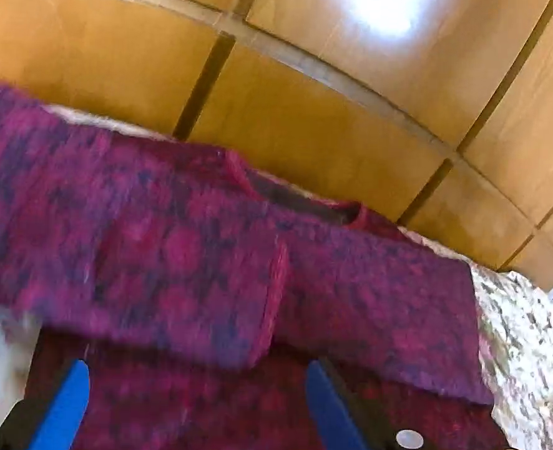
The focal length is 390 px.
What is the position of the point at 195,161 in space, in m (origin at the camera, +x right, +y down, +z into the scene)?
(-0.067, -0.054, 0.319)

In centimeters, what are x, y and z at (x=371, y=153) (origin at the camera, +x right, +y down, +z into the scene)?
(13.8, -10.3, 53.8)

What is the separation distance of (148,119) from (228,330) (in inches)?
13.09

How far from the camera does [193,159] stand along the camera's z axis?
318mm

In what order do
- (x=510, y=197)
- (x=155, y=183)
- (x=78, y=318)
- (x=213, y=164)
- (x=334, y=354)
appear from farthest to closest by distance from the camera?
(x=510, y=197)
(x=213, y=164)
(x=334, y=354)
(x=155, y=183)
(x=78, y=318)

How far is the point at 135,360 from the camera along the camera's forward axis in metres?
0.167

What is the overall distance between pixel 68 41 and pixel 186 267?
32.6 cm

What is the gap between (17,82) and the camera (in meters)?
0.352

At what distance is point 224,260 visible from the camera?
0.199 m

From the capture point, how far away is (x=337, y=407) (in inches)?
3.58

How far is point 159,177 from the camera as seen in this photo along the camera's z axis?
21.3 centimetres

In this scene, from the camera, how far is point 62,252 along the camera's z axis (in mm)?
154

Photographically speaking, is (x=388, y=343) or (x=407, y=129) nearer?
(x=388, y=343)

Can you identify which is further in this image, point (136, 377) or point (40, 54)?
point (40, 54)

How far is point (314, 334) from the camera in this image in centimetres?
23.3

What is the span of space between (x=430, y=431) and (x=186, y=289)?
0.212 meters

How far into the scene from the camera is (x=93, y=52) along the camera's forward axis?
36.2 cm

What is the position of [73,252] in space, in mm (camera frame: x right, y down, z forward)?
(-91, 11, 157)

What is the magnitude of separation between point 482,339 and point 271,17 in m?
0.486

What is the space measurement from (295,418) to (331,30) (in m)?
0.403

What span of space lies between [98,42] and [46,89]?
8.4cm

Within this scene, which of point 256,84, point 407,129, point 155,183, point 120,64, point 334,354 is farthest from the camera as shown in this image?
point 407,129

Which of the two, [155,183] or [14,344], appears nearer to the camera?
[14,344]
